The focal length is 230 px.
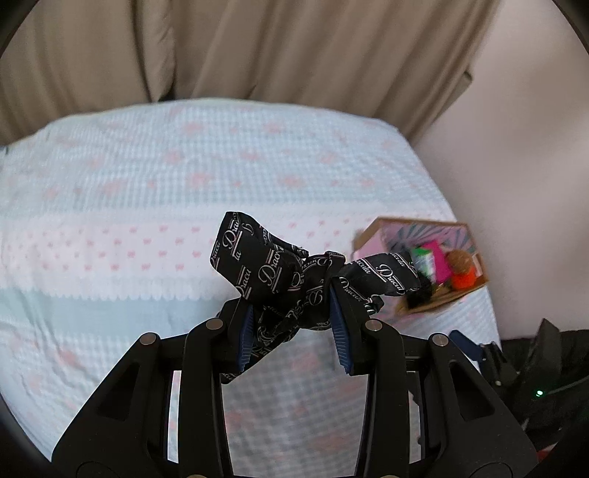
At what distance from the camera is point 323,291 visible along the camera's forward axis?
11.4cm

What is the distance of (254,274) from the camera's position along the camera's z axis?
0.104m

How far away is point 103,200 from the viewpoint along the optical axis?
0.351 meters

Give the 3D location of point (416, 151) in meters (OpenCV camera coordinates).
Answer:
(0.595, -0.376, 0.939)

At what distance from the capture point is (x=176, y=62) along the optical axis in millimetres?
467

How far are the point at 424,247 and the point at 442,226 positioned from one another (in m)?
0.069

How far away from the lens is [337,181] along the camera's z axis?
0.554m

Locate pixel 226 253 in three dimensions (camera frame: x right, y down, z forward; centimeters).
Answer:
(-3.2, 1.1, 10.5)

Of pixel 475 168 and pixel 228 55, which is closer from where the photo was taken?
pixel 228 55

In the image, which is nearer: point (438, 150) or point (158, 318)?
point (158, 318)

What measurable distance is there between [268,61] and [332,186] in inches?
18.43

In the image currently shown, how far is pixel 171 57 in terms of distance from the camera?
1.397 ft

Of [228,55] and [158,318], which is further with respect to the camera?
[228,55]

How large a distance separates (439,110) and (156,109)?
1070mm

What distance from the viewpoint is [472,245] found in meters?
0.445

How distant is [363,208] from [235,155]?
329mm

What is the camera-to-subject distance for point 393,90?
29.20 inches

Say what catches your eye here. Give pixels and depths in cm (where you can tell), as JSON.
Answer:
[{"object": "pale wall", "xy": [533, 184]}, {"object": "black cloth", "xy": [272, 269], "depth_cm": 10.8}, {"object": "box", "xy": [369, 235], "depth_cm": 41.9}]
